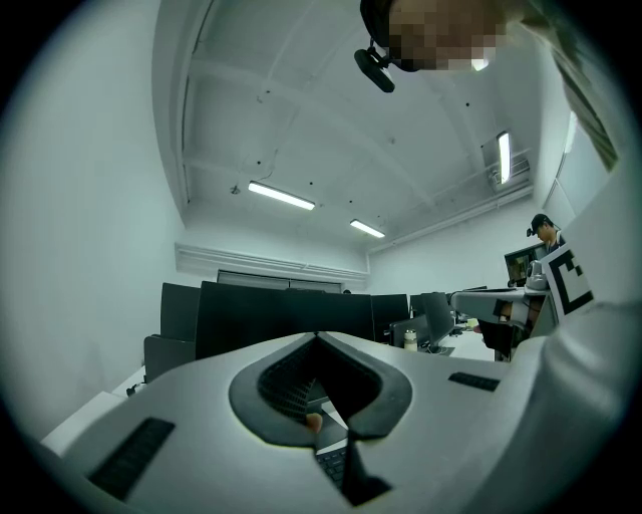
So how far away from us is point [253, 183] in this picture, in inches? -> 82
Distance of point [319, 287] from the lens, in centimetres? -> 449
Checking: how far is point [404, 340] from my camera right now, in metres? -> 0.84
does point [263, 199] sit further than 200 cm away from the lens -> yes
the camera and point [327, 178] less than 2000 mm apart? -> no
